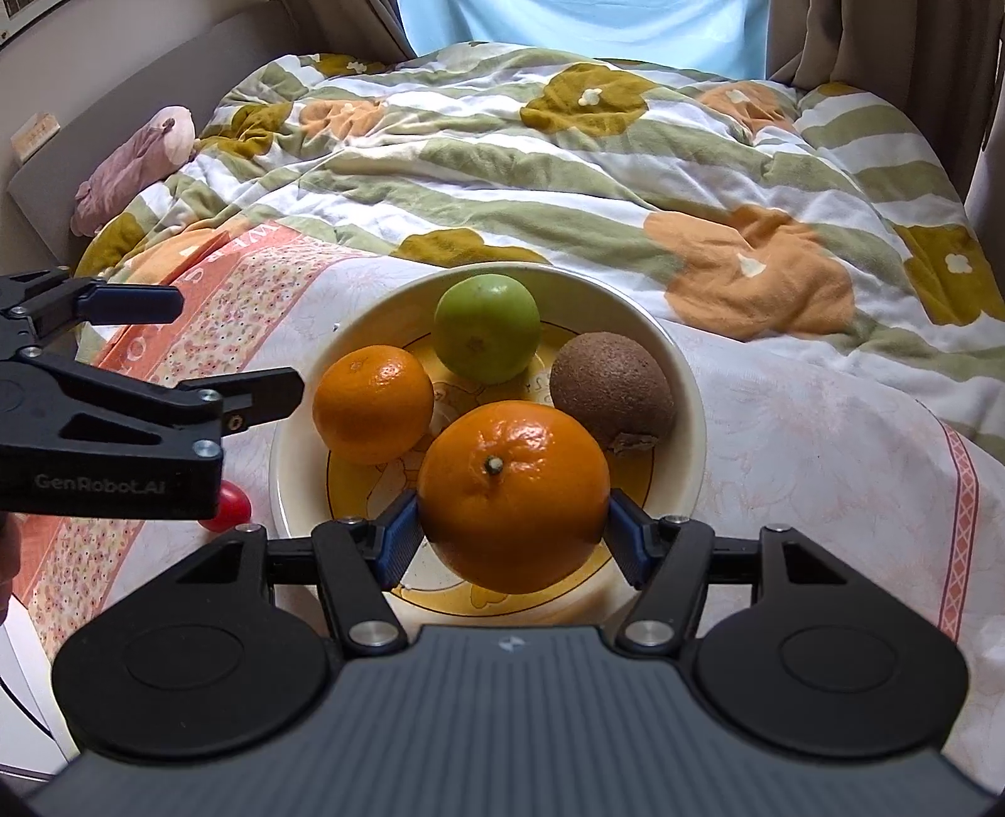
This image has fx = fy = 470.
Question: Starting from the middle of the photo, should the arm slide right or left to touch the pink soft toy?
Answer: left

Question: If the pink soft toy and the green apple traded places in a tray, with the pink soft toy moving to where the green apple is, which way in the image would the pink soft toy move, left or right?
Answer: right

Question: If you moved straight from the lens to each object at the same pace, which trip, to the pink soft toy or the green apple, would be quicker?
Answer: the green apple

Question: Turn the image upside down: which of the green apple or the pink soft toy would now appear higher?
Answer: the green apple

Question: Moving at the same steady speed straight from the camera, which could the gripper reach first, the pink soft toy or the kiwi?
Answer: the kiwi

